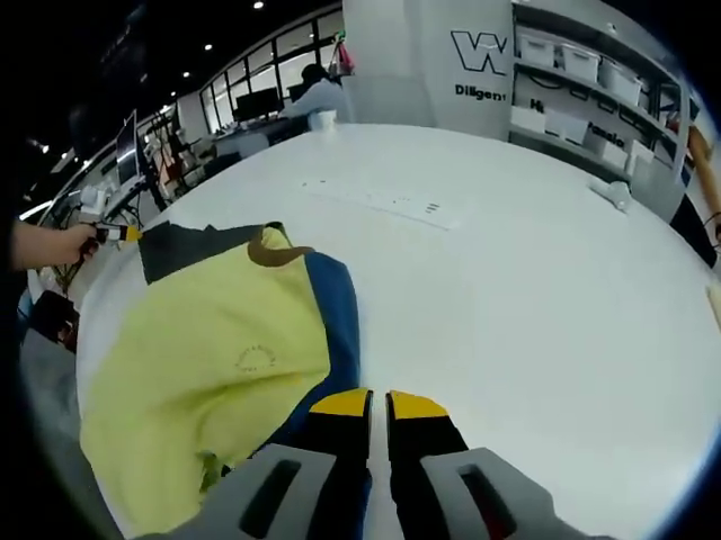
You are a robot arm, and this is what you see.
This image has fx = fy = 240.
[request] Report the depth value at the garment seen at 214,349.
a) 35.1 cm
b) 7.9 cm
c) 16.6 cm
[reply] c) 16.6 cm
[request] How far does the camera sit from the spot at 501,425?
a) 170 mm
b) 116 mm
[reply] b) 116 mm
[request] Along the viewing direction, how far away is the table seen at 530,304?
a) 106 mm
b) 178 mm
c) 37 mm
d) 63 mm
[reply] b) 178 mm
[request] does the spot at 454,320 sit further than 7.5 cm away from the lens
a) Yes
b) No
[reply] a) Yes
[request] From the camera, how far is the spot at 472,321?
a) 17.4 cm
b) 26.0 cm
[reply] a) 17.4 cm
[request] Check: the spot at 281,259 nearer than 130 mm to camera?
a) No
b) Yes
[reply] a) No
